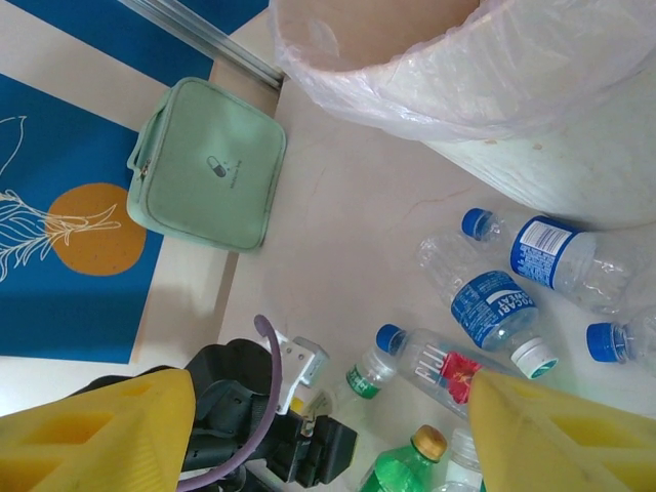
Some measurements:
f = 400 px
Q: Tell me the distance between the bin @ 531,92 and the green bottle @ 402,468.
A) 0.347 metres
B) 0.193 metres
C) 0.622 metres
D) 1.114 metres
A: A) 0.347 metres
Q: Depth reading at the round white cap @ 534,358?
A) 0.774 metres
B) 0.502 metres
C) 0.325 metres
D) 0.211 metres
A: C) 0.325 metres
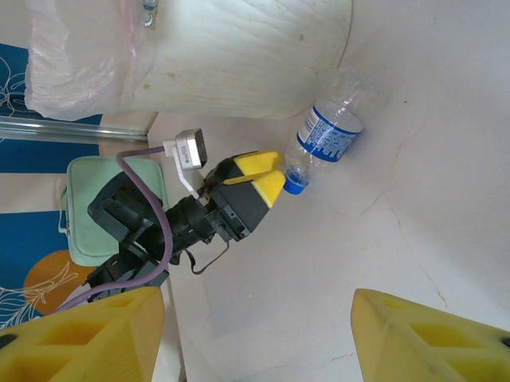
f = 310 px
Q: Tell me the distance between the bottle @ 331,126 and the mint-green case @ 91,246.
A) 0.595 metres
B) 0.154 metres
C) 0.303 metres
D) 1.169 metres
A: A) 0.595 metres
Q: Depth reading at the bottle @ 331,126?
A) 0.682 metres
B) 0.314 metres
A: B) 0.314 metres
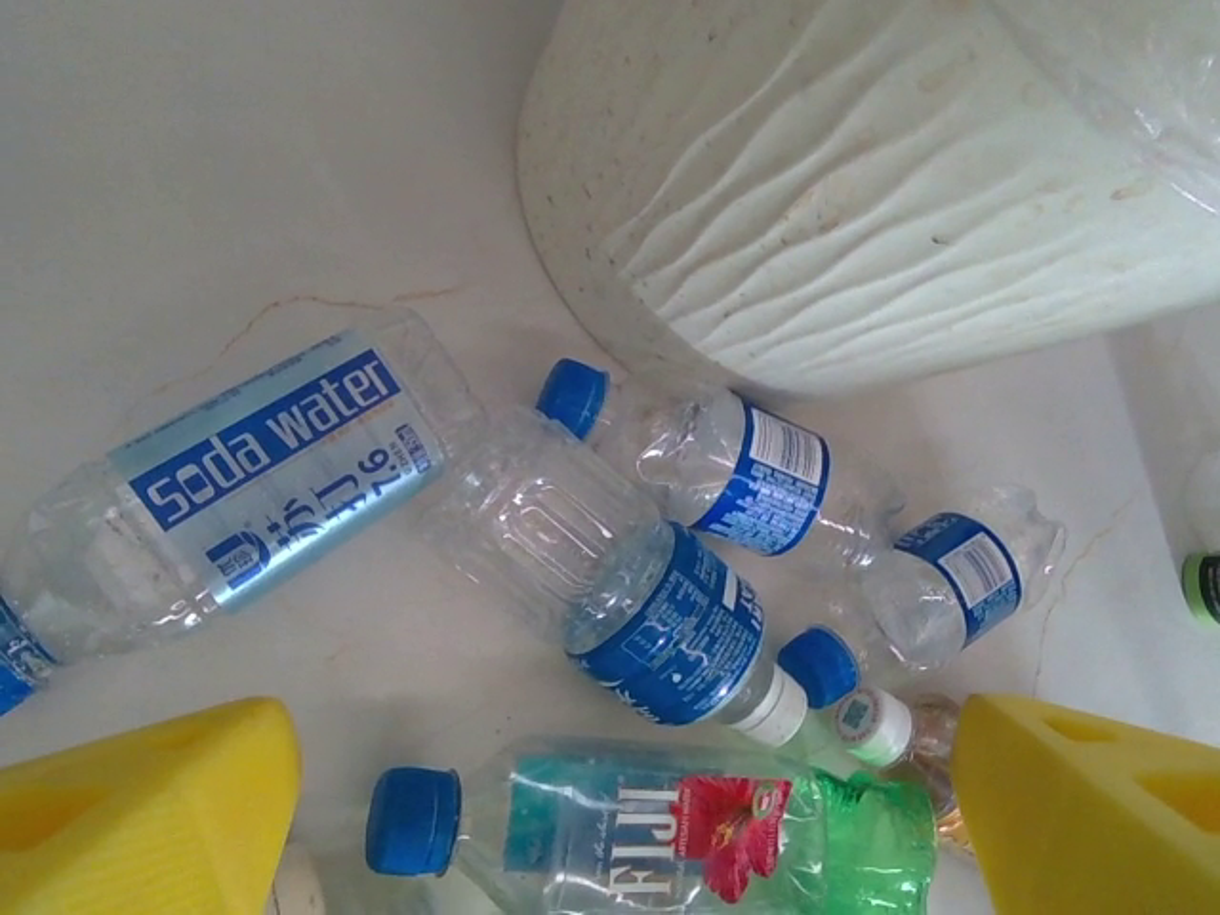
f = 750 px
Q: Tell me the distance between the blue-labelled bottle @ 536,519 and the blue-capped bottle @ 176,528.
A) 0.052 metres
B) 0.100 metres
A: B) 0.100 metres
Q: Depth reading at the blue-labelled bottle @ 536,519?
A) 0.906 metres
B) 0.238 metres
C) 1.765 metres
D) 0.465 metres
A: B) 0.238 metres
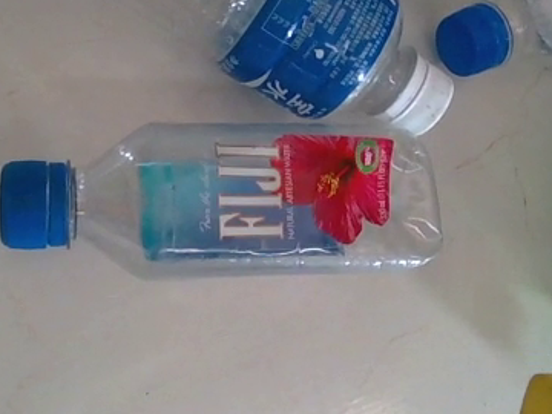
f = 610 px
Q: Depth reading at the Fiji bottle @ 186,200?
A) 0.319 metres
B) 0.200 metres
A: B) 0.200 metres
